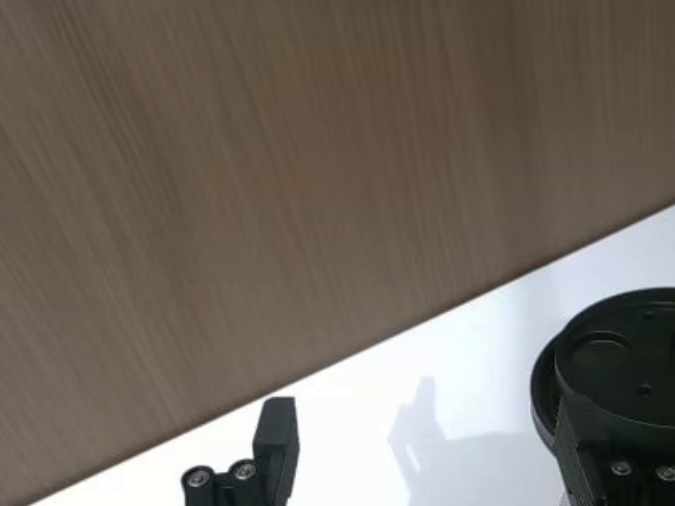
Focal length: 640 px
Camera-to-point (x=384, y=465) range, in centimeters?
Roughly 33.0 centimetres from the viewpoint.
Is point (x=119, y=325) less than 20 centimetres from the camera? (Y/N)
N.
Which sits further from the lens, point (x=489, y=224) or point (x=354, y=114)?
Point (x=489, y=224) is deeper.
Please identify which of point (x=527, y=485) and point (x=545, y=55) is nearest the camera.
Point (x=527, y=485) is in front.
